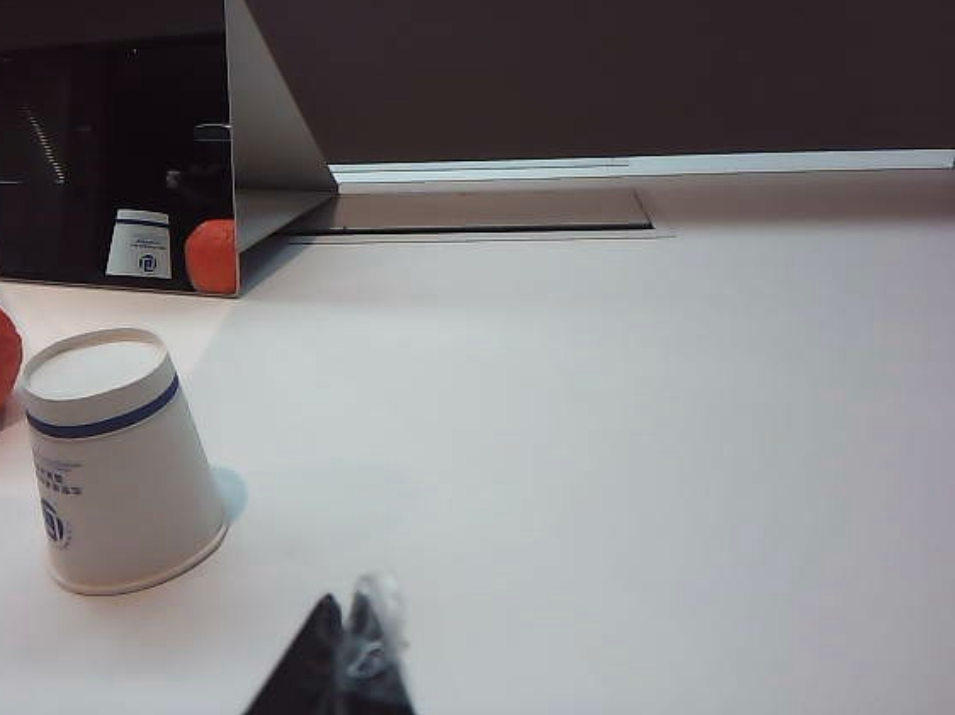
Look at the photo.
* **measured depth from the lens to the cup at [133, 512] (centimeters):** 29.6
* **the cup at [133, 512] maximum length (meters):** 0.104
